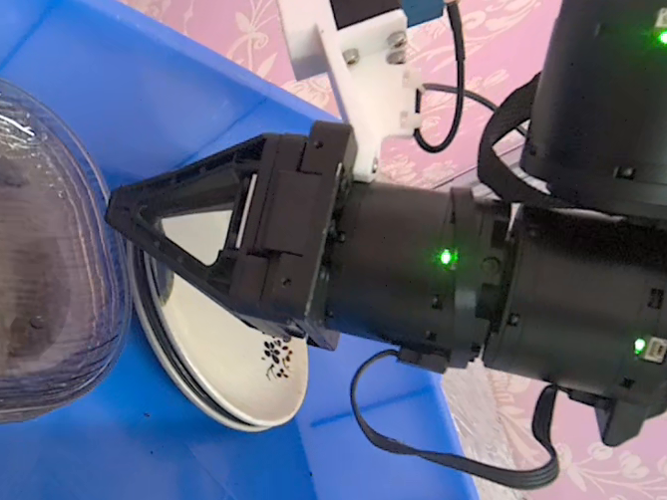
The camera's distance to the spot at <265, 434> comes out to 16.6 inches.
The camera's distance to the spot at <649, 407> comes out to 9.9 inches.
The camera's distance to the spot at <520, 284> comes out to 9.6 inches.
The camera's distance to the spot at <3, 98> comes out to 11.1 inches.
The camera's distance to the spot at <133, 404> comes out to 13.0 inches.
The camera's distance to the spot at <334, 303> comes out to 10.0 inches.
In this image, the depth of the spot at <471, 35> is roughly 26.7 inches.
